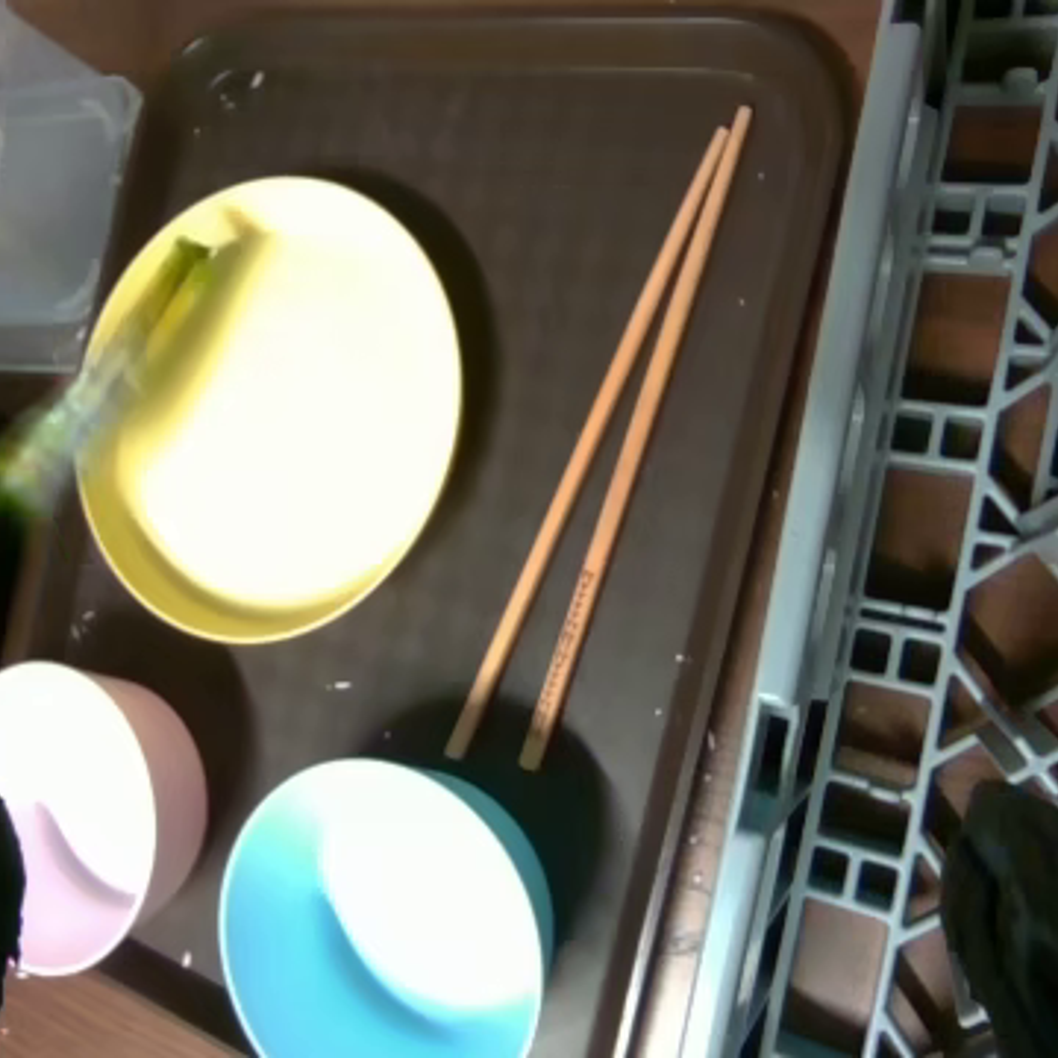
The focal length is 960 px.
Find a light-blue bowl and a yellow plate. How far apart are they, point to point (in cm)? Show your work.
Light-blue bowl: pixel (389, 906), depth: about 35.0 cm
Yellow plate: pixel (263, 480), depth: about 39.2 cm
Offset across the image: about 16.8 cm
Depth offset = 39.2 - 35.0 = 4.2 cm
Total distance = sqrt(offset across the image^2 + depth offset^2) = sqrt(16.8^2 + 4.2^2) = 17.3 cm
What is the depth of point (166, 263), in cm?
40.5
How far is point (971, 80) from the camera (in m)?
0.286
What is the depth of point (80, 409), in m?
0.410
